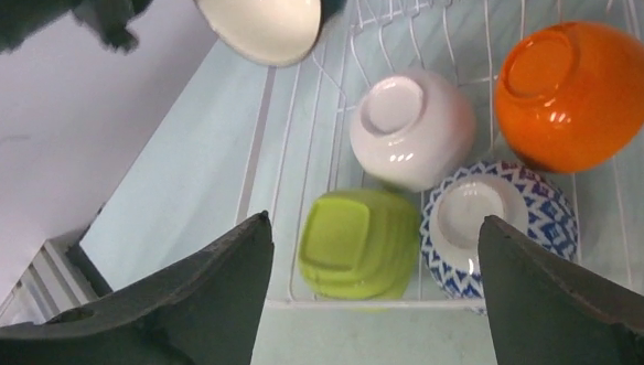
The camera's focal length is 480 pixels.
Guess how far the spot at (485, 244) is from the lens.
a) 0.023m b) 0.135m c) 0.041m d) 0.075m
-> b
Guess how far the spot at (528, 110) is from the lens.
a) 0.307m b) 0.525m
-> a
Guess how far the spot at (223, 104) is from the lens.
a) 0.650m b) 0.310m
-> a
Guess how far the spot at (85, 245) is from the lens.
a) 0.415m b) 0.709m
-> b
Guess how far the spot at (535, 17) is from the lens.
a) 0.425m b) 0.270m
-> a
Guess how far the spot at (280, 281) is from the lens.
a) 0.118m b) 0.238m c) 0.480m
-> c
